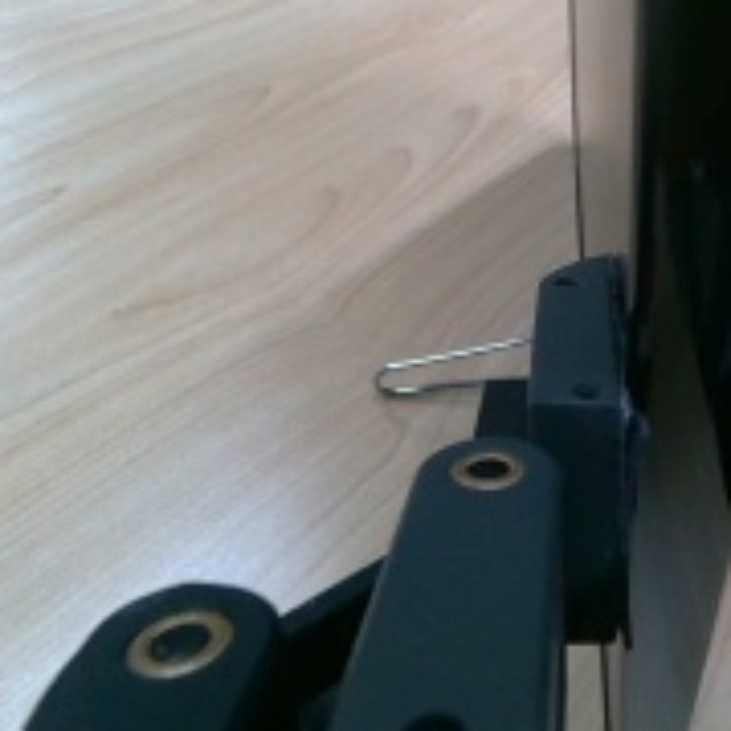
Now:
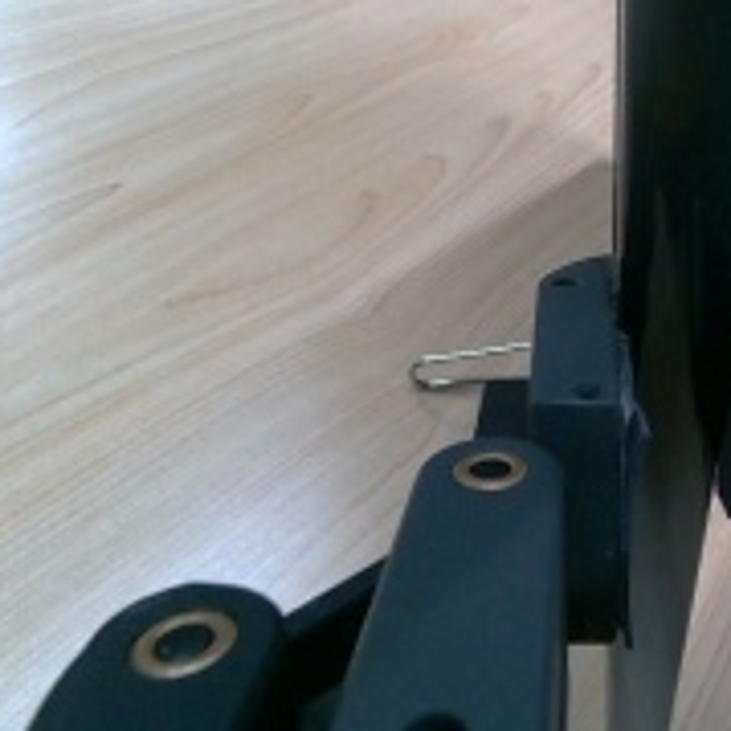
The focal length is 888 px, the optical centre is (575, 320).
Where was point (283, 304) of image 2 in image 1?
[240, 310]
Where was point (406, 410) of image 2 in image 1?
[371, 420]
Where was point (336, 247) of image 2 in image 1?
[296, 248]
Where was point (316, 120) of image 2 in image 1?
[274, 114]
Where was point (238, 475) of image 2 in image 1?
[191, 496]
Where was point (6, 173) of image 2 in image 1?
out of view
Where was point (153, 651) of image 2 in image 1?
on the gripper
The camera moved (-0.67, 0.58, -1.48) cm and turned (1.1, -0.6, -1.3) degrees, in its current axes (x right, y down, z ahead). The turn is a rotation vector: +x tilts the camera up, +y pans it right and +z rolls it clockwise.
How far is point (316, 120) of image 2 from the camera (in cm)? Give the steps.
In image 1: (274, 114)
Lens distortion: small
Corrected for the turn = (274, 114) rotated by (-1.1, 0.6, 1.3) degrees = (290, 126)
Shift in x = 290 - 316 = -26 px
Pixels from centre = 290 - 575 = -285 px
Depth = (focal length × move right - pixels from centre × move ahead) / shift = (888 × (-0.67) - (-285) × (-1.48)) / (-26) = (-594.96 - 421.8) / (-26) = -1016.76 / (-26) = 39.1 cm
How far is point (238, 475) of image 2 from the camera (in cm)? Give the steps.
In image 1: (191, 496)
Lens distortion: small
Corrected for the turn = (191, 496) rotated by (-1.1, 0.6, 1.3) degrees = (196, 504)
Shift in x = 196 - 238 = -42 px
Pixels from centre = 196 - 575 = -379 px
Depth = (focal length × move right - pixels from centre × move ahead) / shift = (888 × (-0.67) - (-379) × (-1.48)) / (-42) = (-594.96 - 560.92) / (-42) = -1155.88 / (-42) = 27.5 cm
